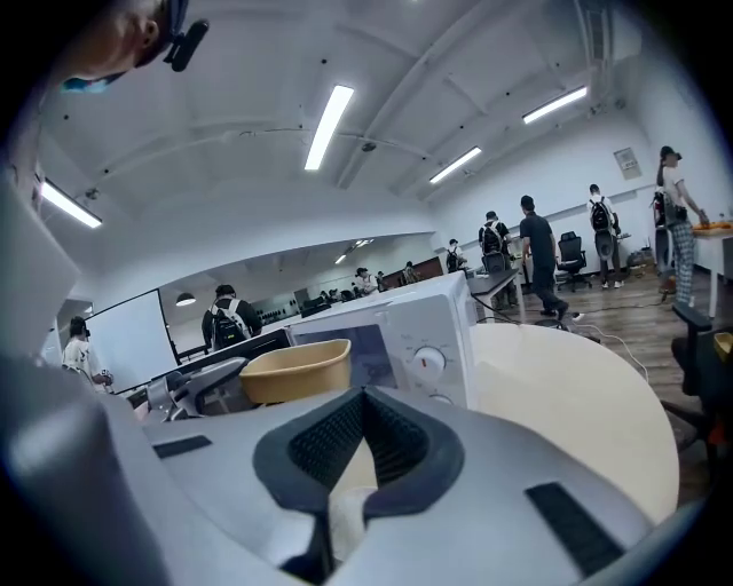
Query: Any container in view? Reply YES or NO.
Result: YES.
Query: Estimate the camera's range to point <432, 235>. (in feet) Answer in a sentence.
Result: In this image, the depth of point <432, 235> is roughly 16 feet.
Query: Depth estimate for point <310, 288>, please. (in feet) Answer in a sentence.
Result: Point <310, 288> lies at roughly 13 feet from the camera.
